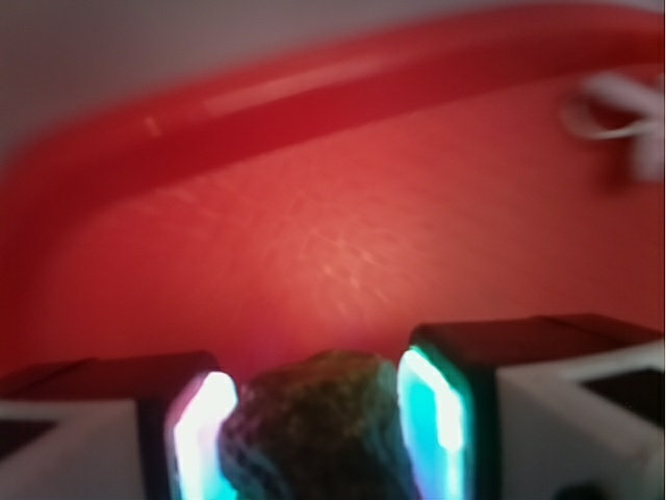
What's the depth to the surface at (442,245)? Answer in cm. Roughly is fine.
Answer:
11 cm or so.
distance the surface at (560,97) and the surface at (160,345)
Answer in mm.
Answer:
~159 mm
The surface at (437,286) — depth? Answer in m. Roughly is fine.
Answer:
The surface at (437,286) sits about 0.11 m away.
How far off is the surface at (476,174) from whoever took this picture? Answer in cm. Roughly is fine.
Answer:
It's roughly 11 cm from the lens.
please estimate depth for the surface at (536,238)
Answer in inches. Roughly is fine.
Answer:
Depth: 4 in.
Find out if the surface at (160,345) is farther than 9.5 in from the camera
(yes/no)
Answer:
no
